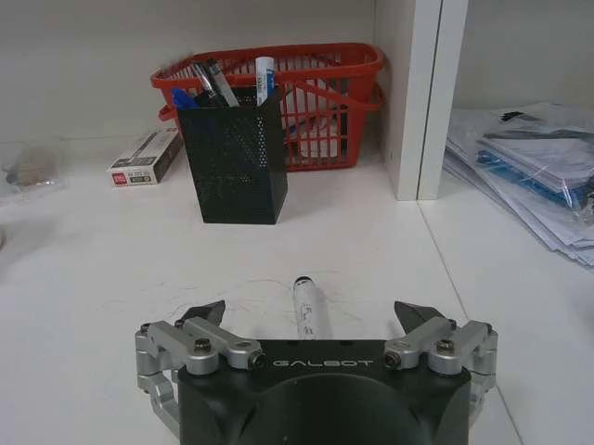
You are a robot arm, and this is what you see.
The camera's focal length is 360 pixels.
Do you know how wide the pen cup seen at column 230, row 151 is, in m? 0.092
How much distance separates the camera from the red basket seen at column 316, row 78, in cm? 35.1
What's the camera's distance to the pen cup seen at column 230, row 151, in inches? 11.9
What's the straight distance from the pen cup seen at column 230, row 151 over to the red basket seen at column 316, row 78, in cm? 12.1
